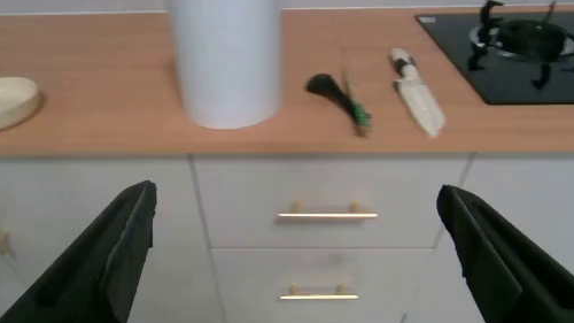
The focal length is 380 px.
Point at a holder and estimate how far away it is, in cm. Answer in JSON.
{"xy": [225, 59], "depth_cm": 41.3}
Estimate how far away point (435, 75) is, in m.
0.580
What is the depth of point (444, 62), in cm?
61.1
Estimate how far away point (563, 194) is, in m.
0.520
